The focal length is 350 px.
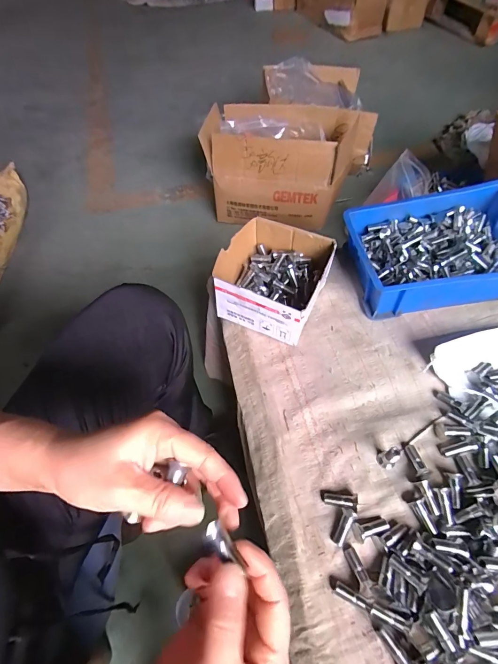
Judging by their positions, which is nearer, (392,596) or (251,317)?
(392,596)

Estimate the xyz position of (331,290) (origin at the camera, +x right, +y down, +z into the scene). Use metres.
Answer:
(0.133, -0.067, 0.557)

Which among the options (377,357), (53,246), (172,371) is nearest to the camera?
(172,371)

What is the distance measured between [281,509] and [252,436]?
0.291ft

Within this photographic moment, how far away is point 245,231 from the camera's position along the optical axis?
1.731ft

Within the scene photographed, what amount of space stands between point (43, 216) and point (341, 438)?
1.20 metres

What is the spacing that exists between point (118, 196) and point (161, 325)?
117.5 cm

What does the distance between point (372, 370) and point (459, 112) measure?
1659 millimetres

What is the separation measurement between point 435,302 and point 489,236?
0.15 m

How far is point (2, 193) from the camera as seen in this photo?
4.120ft

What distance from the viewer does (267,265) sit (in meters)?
0.54

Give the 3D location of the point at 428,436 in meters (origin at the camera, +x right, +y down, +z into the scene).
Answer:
(0.218, 0.127, 0.422)

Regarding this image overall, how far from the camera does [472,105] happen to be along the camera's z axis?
1524 mm

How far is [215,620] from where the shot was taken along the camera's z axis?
0.19 meters

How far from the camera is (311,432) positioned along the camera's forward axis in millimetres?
427

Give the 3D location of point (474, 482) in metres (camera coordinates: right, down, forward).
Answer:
(0.245, 0.163, 0.377)

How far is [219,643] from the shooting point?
18.2 cm

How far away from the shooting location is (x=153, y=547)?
61.8cm

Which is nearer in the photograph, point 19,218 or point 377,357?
point 377,357

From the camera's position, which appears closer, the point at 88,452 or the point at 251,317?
the point at 88,452

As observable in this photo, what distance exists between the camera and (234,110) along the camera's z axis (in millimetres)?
1089

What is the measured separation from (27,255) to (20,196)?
315 millimetres

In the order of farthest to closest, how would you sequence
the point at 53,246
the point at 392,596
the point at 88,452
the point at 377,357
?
the point at 53,246 → the point at 377,357 → the point at 392,596 → the point at 88,452
